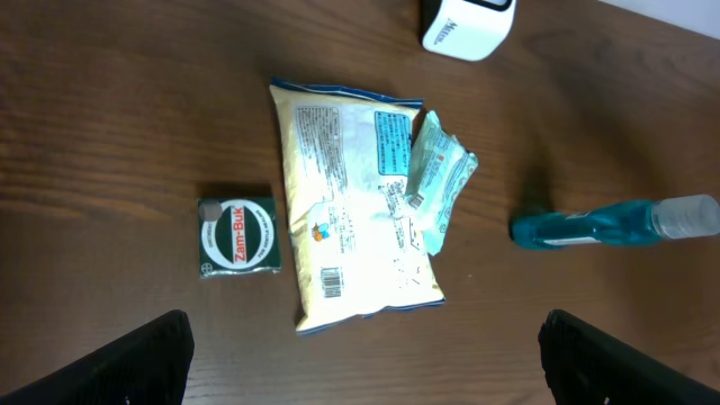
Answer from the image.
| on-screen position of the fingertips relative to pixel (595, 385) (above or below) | above |
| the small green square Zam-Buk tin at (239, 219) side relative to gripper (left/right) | left |
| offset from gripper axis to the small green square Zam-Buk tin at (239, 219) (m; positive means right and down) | [-0.100, 0.069] |
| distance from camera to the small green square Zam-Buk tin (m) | 0.294 |
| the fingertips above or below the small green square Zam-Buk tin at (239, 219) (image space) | below |
